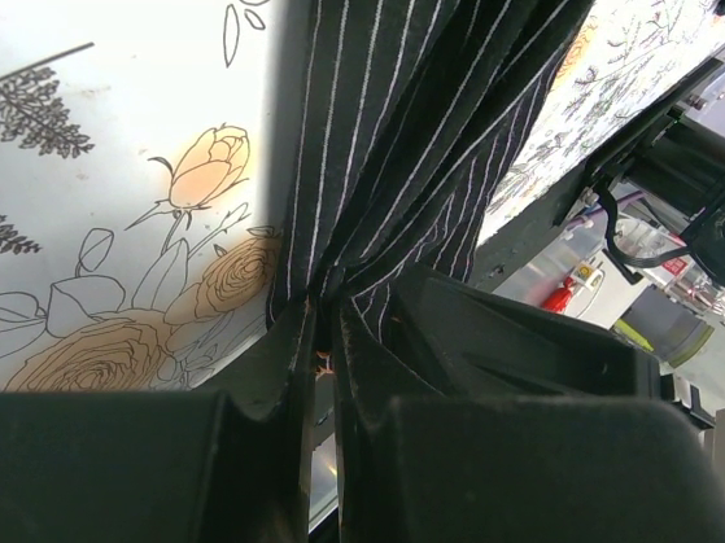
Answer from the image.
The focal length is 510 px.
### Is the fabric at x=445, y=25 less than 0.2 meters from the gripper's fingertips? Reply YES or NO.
YES

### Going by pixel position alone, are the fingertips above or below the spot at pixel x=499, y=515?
above

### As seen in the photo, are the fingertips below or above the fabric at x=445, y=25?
below

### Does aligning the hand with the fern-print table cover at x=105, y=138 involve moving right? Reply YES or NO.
NO

